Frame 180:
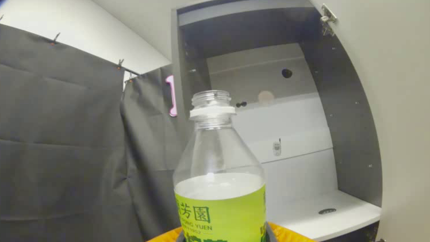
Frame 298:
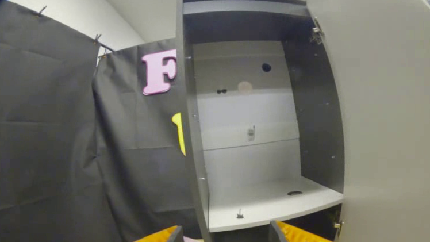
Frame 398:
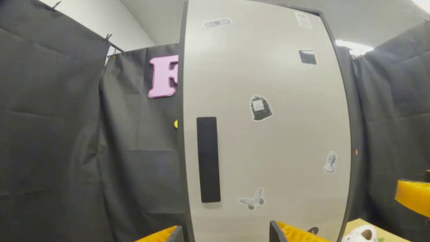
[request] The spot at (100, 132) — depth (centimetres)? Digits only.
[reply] 98.8
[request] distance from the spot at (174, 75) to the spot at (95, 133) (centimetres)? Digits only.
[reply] 65.5
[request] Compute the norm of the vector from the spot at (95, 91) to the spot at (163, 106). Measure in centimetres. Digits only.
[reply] 50.3
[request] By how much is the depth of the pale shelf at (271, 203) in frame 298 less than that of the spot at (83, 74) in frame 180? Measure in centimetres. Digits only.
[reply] 49.0
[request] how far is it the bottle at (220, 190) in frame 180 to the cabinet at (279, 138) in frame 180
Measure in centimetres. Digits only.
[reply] 53.8
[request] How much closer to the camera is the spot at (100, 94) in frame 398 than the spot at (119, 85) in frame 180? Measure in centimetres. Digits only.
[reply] 18.5
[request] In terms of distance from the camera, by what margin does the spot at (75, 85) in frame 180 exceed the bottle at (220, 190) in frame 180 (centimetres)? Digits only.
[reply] 78.7
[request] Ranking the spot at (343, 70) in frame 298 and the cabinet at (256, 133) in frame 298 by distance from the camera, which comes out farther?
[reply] cabinet at (256, 133) in frame 298
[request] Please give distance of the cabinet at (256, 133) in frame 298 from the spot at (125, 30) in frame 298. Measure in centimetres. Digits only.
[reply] 259.6
